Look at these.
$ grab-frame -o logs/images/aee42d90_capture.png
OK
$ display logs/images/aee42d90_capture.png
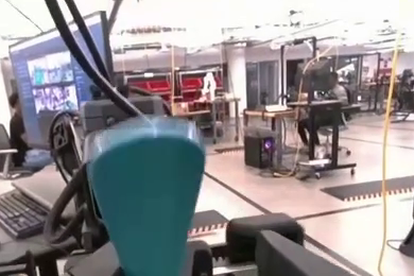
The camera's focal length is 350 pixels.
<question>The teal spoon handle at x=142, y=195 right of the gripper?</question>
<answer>no</answer>
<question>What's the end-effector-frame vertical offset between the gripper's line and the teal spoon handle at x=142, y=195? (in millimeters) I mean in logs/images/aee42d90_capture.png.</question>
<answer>up by 27 millimetres</answer>
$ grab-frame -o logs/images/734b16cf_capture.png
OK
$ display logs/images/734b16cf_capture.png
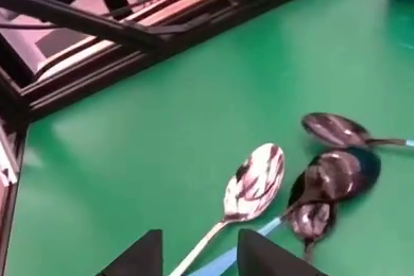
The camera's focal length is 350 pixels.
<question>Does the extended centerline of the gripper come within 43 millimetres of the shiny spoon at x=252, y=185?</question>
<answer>no</answer>
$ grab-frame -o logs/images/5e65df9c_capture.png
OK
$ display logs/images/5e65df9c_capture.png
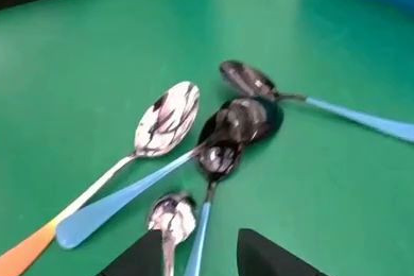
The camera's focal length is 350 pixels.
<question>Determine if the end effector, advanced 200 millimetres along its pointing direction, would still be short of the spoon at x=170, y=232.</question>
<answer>no</answer>
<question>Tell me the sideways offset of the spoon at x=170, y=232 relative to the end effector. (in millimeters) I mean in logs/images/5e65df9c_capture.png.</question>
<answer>left by 7 millimetres</answer>
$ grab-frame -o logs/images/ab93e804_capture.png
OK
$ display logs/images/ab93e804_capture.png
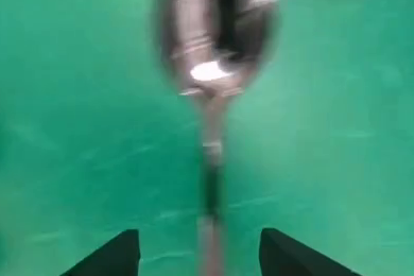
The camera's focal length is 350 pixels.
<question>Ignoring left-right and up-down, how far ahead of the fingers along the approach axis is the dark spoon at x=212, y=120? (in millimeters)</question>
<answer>around 40 millimetres</answer>
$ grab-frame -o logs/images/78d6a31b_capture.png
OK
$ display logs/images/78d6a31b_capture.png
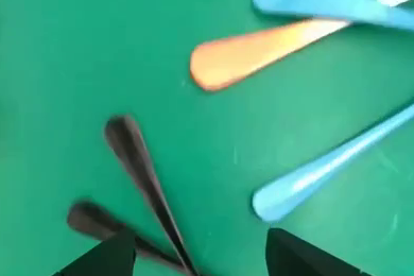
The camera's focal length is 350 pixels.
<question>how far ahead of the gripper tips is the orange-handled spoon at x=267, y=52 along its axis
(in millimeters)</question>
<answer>around 86 millimetres</answer>
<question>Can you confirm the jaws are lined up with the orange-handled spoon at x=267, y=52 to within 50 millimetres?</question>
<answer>no</answer>
